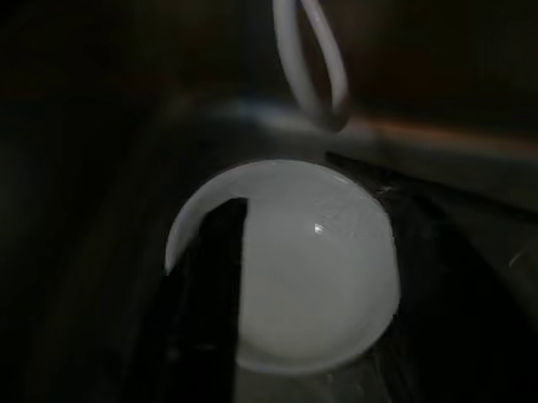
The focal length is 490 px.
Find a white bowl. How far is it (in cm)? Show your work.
Pixel: (296, 262)
Edge pixels: (224, 172), (361, 352)
Apparent size = √((361 - 224)² + (352 - 172)²) = 226 px
Actual size ≈ 15.1 cm
Depth = focal length · actual size / apparent size = 490 · 15.1 / 226 = 32.7 cm
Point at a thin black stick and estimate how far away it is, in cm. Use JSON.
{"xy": [469, 200], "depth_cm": 38.9}
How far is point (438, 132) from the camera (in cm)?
40.5
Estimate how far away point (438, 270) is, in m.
0.082
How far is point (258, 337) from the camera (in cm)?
29.6
